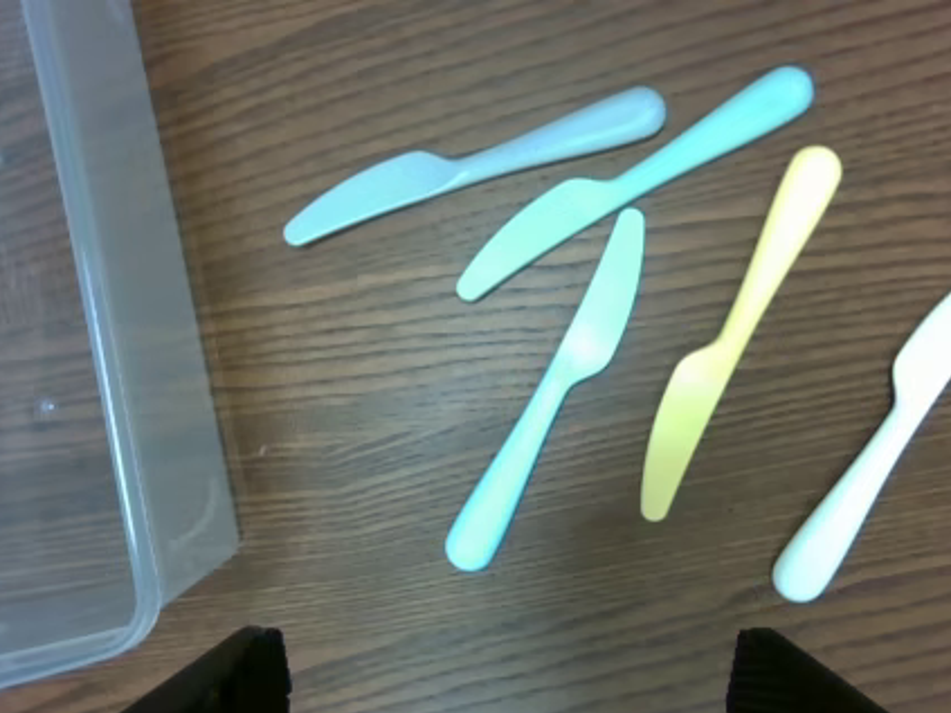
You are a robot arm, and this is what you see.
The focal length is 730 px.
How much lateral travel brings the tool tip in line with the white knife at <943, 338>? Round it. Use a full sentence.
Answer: With respect to the gripper tips, the lateral displacement of the white knife at <943, 338> is 19 centimeters to the right.
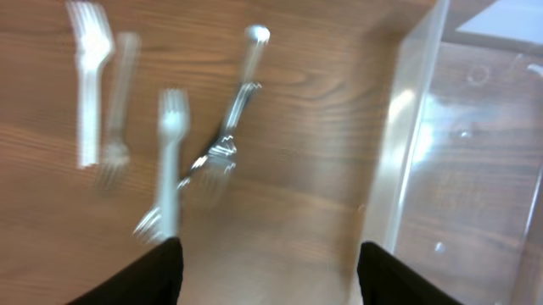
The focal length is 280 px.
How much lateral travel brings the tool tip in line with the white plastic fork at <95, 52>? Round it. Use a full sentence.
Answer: With respect to the gripper tips, the lateral displacement of the white plastic fork at <95, 52> is 19 centimeters to the left.
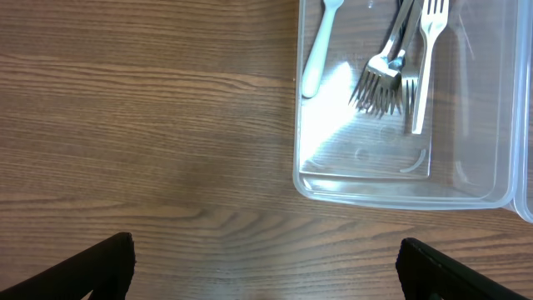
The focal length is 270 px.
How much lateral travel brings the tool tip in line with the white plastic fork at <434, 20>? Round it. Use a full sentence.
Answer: With respect to the gripper tips, the lateral displacement of the white plastic fork at <434, 20> is 19 centimeters to the right.
